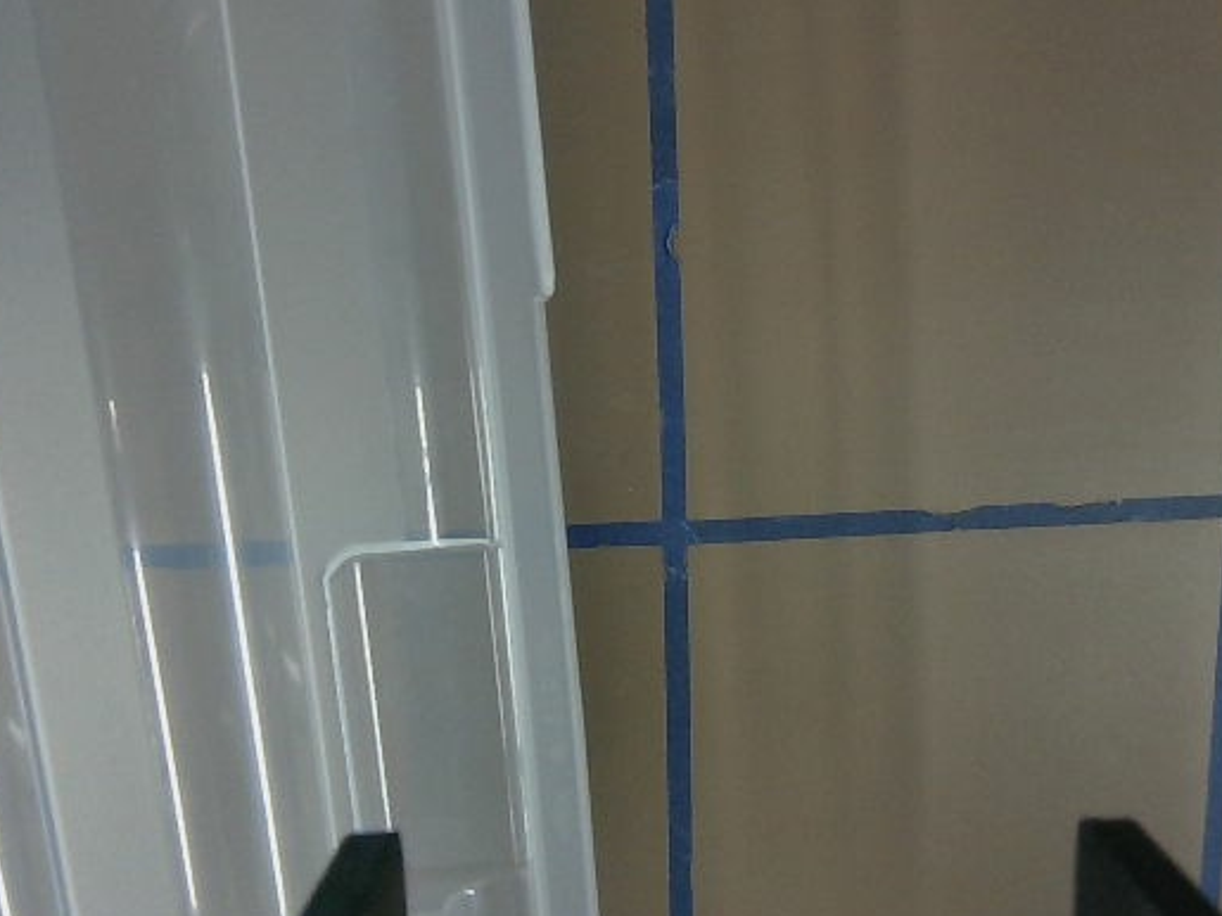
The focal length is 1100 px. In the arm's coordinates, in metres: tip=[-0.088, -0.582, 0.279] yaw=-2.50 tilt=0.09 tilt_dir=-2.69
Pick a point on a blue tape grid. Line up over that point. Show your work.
Blue tape grid: pixel (672, 535)
Spot straight below the gripper: (624, 524)
Gap right in the image ≈ 0.019 m
Gap up in the image ≈ -0.004 m
Image right, in the arm's axes = (cos(yaw), sin(yaw)) = (cos(-2.50), sin(-2.50)) = (-0.801, -0.598)
Image up, in the arm's axes = (-sin(yaw), cos(yaw)) = (0.598, -0.801)
Move = gap right × image right + gap up × image up = 0.019 × (-0.801, -0.598) + (-0.004) × (0.598, -0.801) = (-0.018, -0.008) m
New position = tip + move = (-0.088, -0.582) + (-0.018, -0.008) = (-0.106, -0.590) m
Distance to move = √((-0.018)² + (-0.008)²) = 0.01970 m
Lined up to begin with (within 0.02 m)? 0.01970 < 0.02, so yes
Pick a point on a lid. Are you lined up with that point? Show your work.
Lid: pixel (228, 582)
Spot straight below the gripper: (624, 524)
Gap right in the image ≈ -0.153 m
Gap up in the image ≈ -0.018 m
Image right, in the arm's axes = (cos(yaw), sin(yaw)) = (cos(-2.50), sin(-2.50)) = (-0.801, -0.598)
Image up, in the arm's axes = (-sin(yaw), cos(yaw)) = (0.598, -0.801)
Move = gap right × image right + gap up × image up = -0.153 × (-0.801, -0.598) + (-0.018) × (0.598, -0.801) = (0.112, 0.106) m
New position = tip + move = (-0.088, -0.582) + (0.112, 0.106) = (0.024, -0.476) m
Distance to move = √(0.112² + 0.106²) = 0.154 m
Lined up (within 0.02 m)? 0.154 ≥ 0.02, so no
